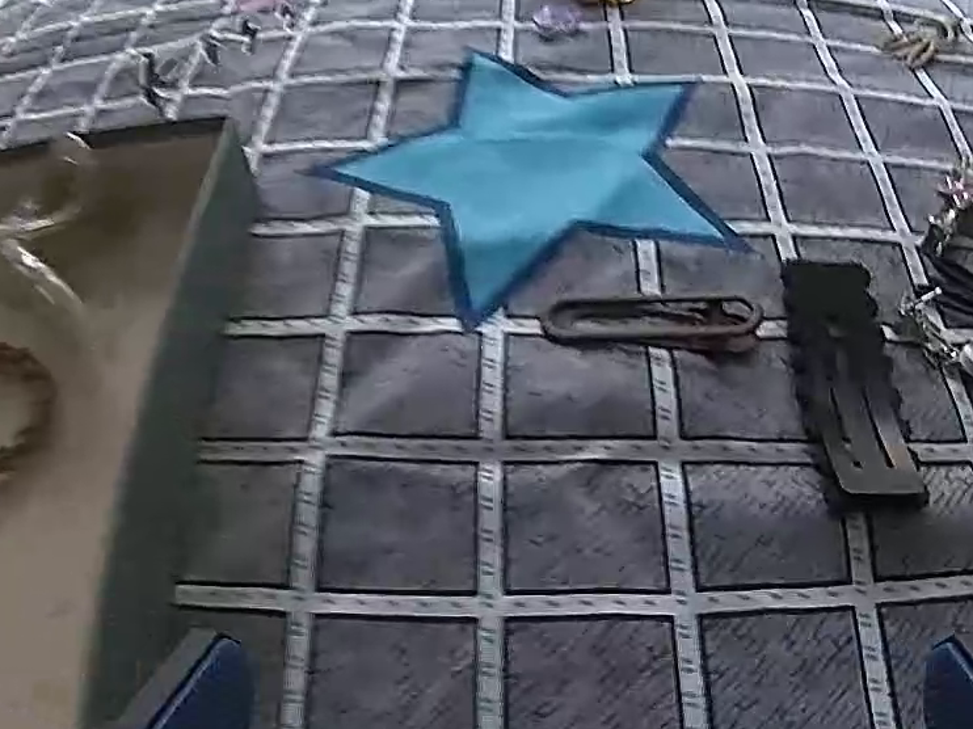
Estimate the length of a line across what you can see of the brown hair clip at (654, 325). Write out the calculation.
Actual size ≈ 5.9 cm
Endpoints: (540, 325), (762, 325)
Apparent size = 762 − 540 = 222 px
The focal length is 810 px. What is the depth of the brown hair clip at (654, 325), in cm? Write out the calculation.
Depth = focal length × actual size ÷ apparent size = 810 × 5.9 ÷ 222 = 21.5 cm
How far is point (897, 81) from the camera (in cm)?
29.6
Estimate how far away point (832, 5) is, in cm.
32.6
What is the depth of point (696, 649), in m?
0.171
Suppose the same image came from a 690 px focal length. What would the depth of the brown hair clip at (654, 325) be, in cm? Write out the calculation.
Depth = focal length × actual size ÷ apparent size = 690 × 5.9 ÷ 222 = 18.3 cm
